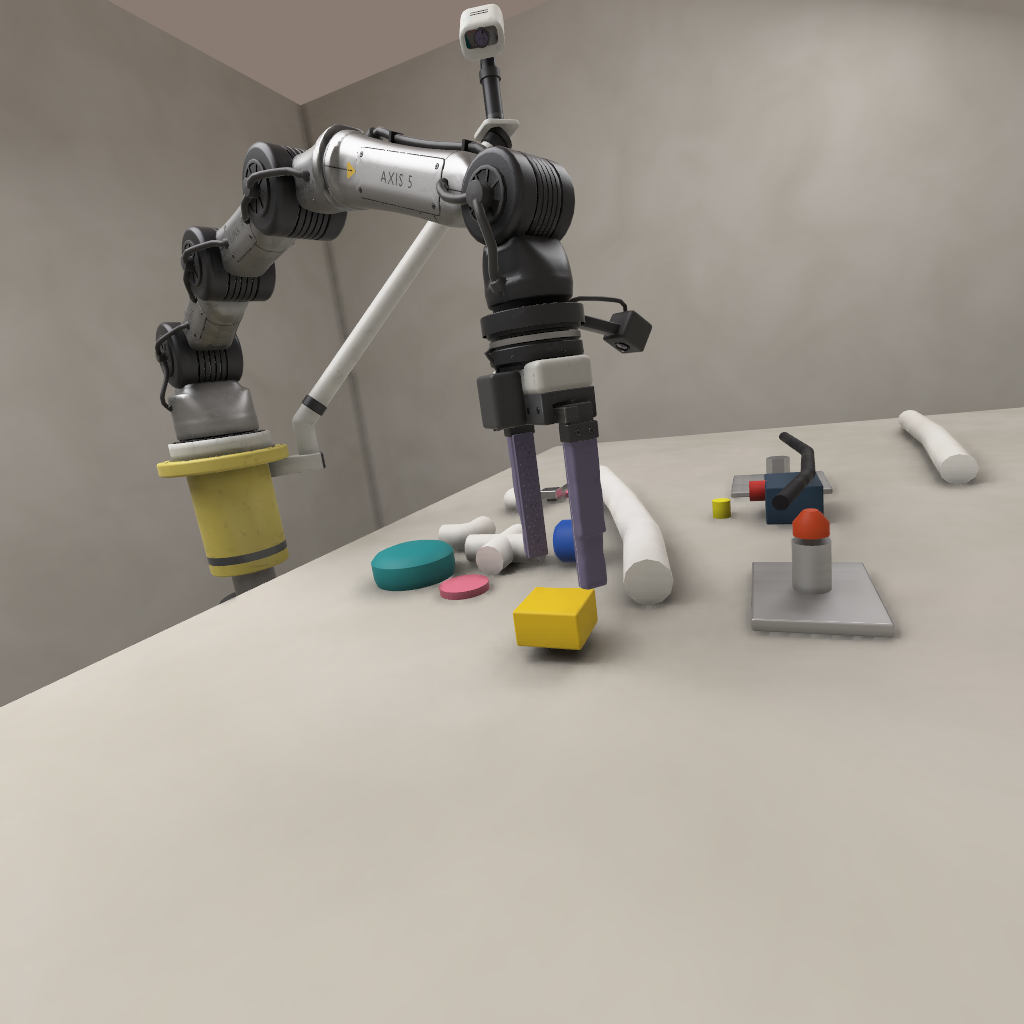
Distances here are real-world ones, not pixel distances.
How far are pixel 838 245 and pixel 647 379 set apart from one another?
33.10 inches

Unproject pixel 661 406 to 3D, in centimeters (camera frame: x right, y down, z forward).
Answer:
(66.3, -46.8, 251.1)

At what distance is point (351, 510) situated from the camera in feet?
10.041

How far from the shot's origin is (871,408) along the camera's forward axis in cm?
221.1

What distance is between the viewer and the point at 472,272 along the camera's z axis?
105.83 inches

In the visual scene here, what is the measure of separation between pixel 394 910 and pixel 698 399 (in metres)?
2.461

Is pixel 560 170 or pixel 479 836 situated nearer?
pixel 479 836

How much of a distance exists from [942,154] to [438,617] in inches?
97.84

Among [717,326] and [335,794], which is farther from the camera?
[717,326]

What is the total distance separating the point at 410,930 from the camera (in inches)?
8.67

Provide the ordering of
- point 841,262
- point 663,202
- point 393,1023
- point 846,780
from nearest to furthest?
point 393,1023, point 846,780, point 841,262, point 663,202

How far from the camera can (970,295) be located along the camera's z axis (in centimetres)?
201.2

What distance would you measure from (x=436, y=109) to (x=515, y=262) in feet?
9.156

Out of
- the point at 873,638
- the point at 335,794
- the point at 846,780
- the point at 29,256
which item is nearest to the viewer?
the point at 846,780

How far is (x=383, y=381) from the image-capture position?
9.929ft

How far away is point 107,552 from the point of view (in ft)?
6.275

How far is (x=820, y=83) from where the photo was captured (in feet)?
6.638

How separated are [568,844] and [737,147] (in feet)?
8.519

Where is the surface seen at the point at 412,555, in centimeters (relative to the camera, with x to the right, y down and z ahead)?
(-10.8, 4.7, 61.7)

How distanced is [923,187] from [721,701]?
2.454 metres

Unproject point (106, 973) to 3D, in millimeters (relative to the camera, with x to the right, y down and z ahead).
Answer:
(-157, 179, 219)

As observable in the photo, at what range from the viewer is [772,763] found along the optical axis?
283mm

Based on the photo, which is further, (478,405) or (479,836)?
(478,405)
